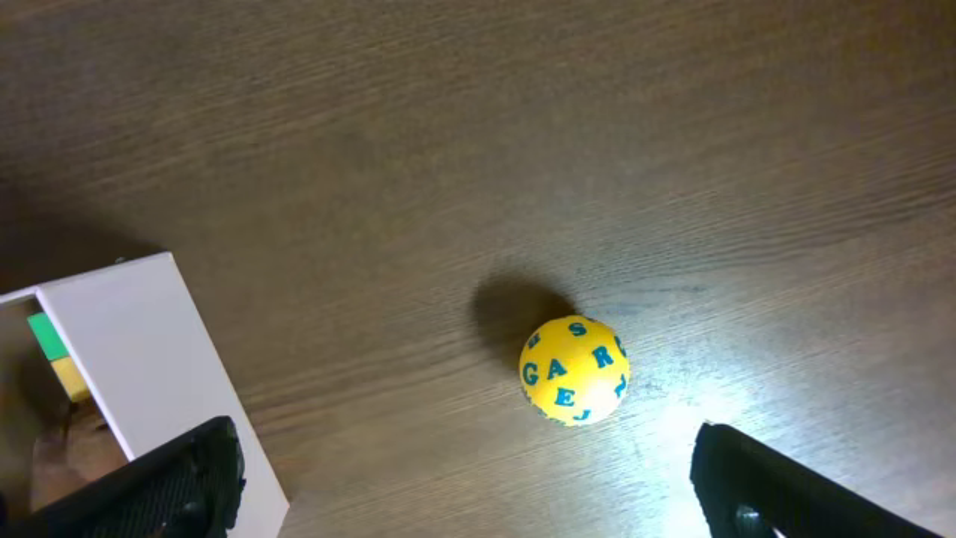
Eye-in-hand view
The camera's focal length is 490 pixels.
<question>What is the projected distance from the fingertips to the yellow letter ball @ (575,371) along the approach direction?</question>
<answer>146 mm ahead.</answer>
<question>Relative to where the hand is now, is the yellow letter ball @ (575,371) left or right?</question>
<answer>Right, I think.</answer>
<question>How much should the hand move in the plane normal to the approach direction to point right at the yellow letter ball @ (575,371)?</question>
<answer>The gripper should go 55 mm to the right and 91 mm down.</answer>
